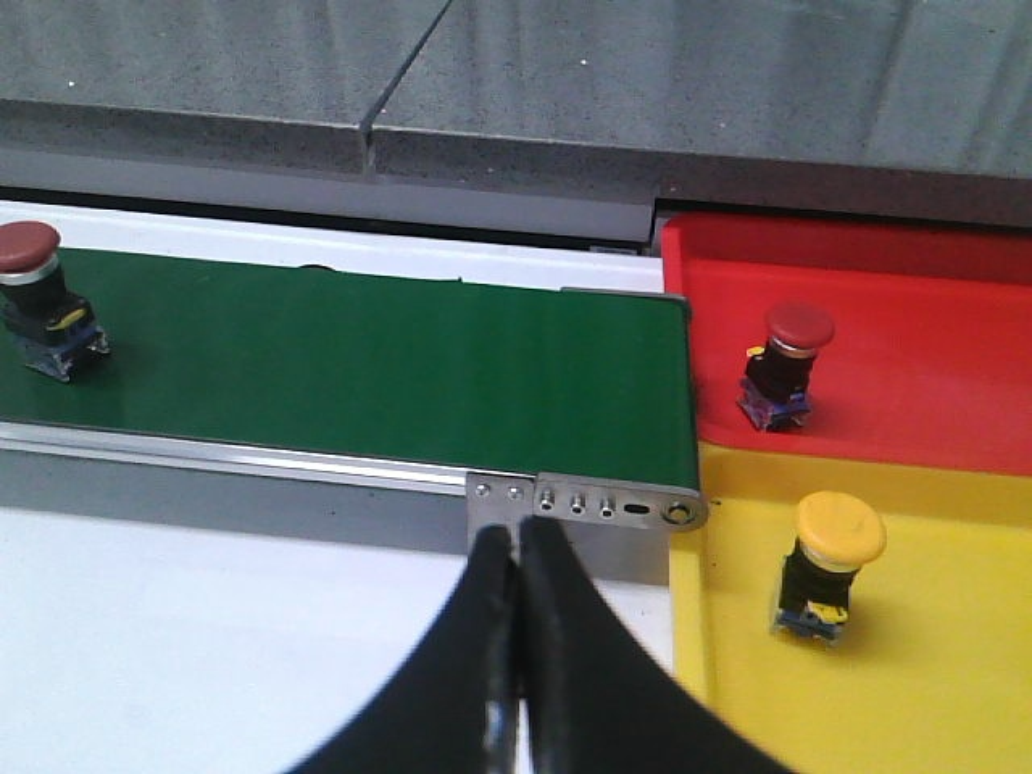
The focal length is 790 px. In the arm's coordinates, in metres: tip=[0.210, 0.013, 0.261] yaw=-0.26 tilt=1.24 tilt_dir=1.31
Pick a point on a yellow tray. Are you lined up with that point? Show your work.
Yellow tray: pixel (952, 647)
Going straight down, the gripper lands: below the picture
Offset right in the picture ≈ 0.200 m
Offset up in the picture ≈ 0.140 m
Picture right, in the arm's axes = (cos(yaw), sin(yaw)) = (cos(-0.26), sin(-0.26)) = (0.966, -0.257)
Picture up, in the arm's axes = (-sin(yaw), cos(yaw)) = (0.257, 0.966)
Move = offset right × picture right + offset up × picture up = 0.200 × (0.966, -0.257) + 0.140 × (0.257, 0.966) = (0.229, 0.084) m
Goal = tip + move = (0.210, 0.013) + (0.229, 0.084) = (0.439, 0.097) m
Length of the move = √(0.229² + 0.084²) = 0.244 m
Lined up (within 0.02 m)? 0.244 ≥ 0.02, so no
